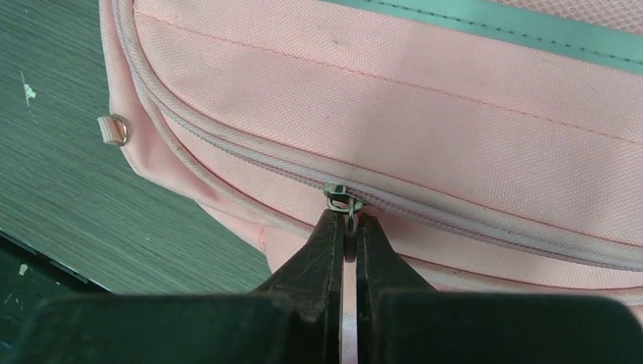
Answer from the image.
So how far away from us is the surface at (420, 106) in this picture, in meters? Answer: about 0.123 meters
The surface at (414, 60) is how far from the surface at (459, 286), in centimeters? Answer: about 8.1 centimeters
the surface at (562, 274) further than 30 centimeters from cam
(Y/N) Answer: N
